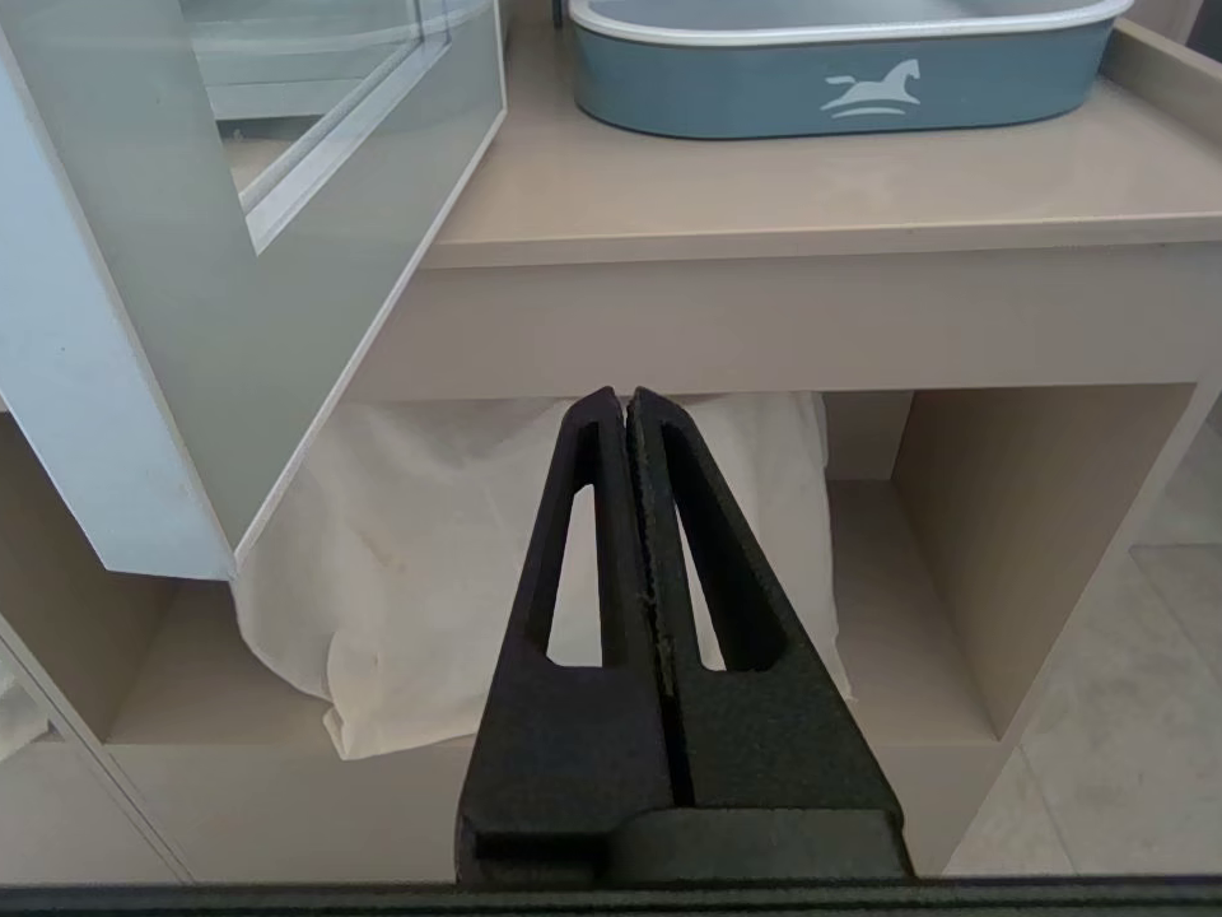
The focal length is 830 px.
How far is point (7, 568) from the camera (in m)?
0.648
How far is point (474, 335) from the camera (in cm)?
44.9
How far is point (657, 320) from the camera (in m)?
0.440
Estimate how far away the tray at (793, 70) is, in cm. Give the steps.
True size ≈ 31.1 cm
Opposite edges: (574, 70), (1099, 70)
Apparent size = 1099 - 574 = 525 px
Depth = focal length × true size / apparent size = 830 × 31.1 / 525 = 49.2 cm
